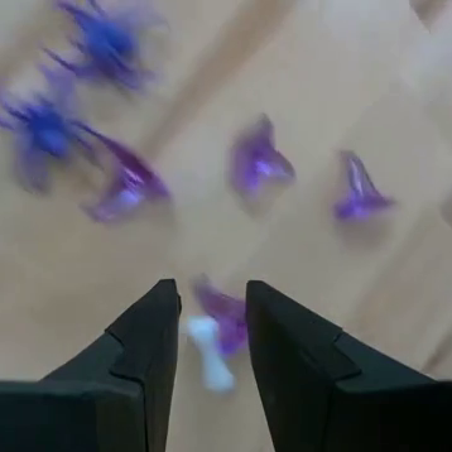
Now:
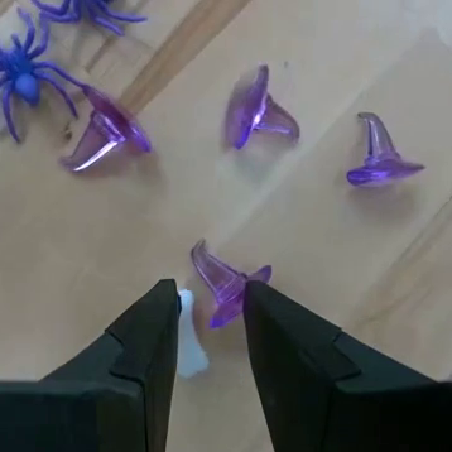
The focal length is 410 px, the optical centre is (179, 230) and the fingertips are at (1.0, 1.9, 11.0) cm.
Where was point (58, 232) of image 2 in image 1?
[84, 274]
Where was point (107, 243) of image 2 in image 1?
[129, 281]
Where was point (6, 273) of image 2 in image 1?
[35, 315]
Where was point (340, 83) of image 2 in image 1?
[326, 129]
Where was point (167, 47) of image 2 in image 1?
[179, 100]
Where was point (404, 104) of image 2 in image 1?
[378, 145]
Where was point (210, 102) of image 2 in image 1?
[217, 149]
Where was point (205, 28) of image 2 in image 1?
[211, 82]
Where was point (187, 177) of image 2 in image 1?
[198, 218]
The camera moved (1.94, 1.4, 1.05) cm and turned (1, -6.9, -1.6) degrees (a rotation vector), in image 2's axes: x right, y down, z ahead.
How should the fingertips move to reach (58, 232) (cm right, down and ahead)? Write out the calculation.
In image 1: (84, 274)
Lens distortion: small
Corrected for the turn = (84, 274) rotated by (-1, 6.9, 1.6) degrees = (133, 278)
Shift in x = 133 - 58 = 75 px
Pixels from centre = 133 - 179 = -46 px
Depth = (focal length * move right - pixels from centre * move ahead) / shift = (410 * 1.94 - (-46) * 1.05) / 75 = (795.4 - (-48.3)) / 75 = 843.7 / 75 = 11.2 cm
Right of the camera = (x - centre x) * depth / focal length = (58 - 179) * 11.2 / 410 = -3.3 cm
Down from the camera = (y - centre y) * depth / focal length = (232 - 230) * 11.2 / 410 = 0.1 cm
Offset = (right, down, depth) - fingertips = (-3.3, 0.1, 11.2) - (1.0, 1.9, 11.0) = (-4.3, -1.8, 0.2) cm
Is that point where the fingertips would close? maybe
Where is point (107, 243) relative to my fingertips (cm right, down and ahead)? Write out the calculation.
In image 1: (129, 281)
Lens distortion: small
Corrected for the turn = (129, 281) rotated by (-1, 6.9, 1.6) degrees = (177, 287)
Shift in x = 177 - 107 = 70 px
Pixels from centre = 177 - 179 = -2 px
Depth = (focal length * move right - pixels from centre * move ahead) / shift = (410 * 1.94 - (-2) * 1.05) / 70 = (795.4 - (-2.1)) / 70 = 797.5 / 70 = 11.4 cm
Right of the camera = (x - centre x) * depth / focal length = (107 - 179) * 11.4 / 410 = -2.0 cm
Down from the camera = (y - centre y) * depth / focal length = (243 - 230) * 11.4 / 410 = 0.4 cm
Offset = (right, down, depth) - fingertips = (-2.0, 0.4, 11.4) - (1.0, 1.9, 11.0) = (-3.0, -1.5, 0.4) cm
Is that point where the fingertips would close? maybe
